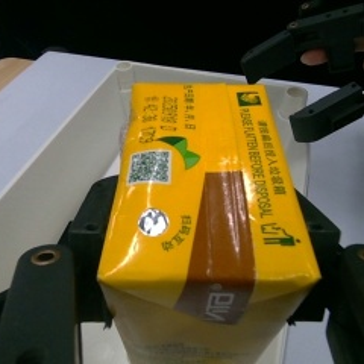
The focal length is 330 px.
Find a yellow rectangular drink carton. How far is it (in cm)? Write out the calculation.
Position in the image: (203, 205)
Edges: (109, 223), (303, 223)
Size in the image = 303 - 109 = 194 px
Physical size ≈ 4.1 cm
Distance from the camera = focal length * physical size / size in the image = 330 * 4.1 / 194 = 7.0 cm
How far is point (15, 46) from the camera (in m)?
1.23
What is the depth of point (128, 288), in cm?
6.4
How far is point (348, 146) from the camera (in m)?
0.35
